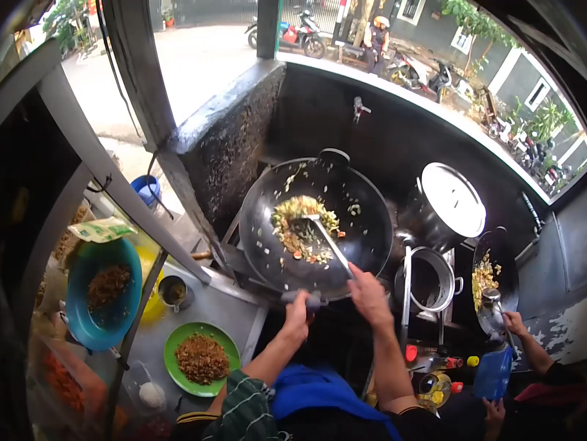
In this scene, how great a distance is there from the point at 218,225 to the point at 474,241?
1092 mm

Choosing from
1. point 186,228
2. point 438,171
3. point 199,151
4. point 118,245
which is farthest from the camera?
point 186,228

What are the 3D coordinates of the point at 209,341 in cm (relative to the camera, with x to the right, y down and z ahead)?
(-24.2, 34.6, 55.1)

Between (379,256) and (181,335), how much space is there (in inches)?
25.53

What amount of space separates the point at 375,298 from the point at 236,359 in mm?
420

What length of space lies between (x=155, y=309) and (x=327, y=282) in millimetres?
537

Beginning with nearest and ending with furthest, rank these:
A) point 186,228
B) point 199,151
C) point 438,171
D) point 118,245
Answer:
1. point 118,245
2. point 199,151
3. point 438,171
4. point 186,228

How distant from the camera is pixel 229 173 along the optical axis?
0.687 metres

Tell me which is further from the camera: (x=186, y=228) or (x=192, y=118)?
(x=186, y=228)

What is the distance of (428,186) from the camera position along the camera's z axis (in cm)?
67.8

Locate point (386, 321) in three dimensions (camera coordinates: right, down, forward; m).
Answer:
(0.191, 0.204, 0.400)

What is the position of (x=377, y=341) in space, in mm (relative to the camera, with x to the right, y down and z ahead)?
(174, 245, 393)

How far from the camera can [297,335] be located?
1.410 ft

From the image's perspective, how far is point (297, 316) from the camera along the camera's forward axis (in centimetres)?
45.8

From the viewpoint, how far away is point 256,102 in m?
0.635

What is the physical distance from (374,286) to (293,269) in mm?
282

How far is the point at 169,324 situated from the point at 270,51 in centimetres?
98.0

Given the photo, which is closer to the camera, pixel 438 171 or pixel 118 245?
pixel 118 245

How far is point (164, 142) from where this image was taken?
0.432 meters

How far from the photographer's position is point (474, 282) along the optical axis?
75.5cm

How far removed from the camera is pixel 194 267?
1.627ft

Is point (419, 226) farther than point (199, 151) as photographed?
Yes

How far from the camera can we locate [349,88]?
0.709 meters
